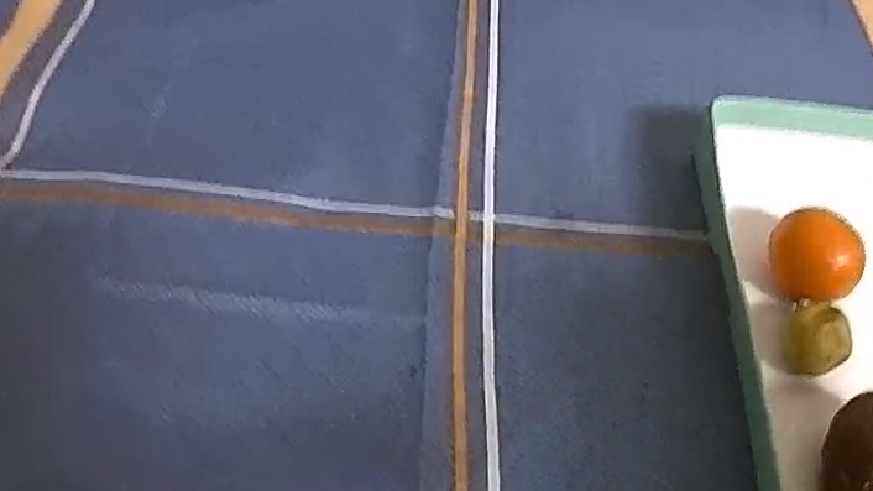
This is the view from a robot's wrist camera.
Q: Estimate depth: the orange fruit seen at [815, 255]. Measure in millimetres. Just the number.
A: 230
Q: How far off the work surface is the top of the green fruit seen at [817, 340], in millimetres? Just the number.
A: 19
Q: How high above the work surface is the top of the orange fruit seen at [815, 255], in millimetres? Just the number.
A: 29
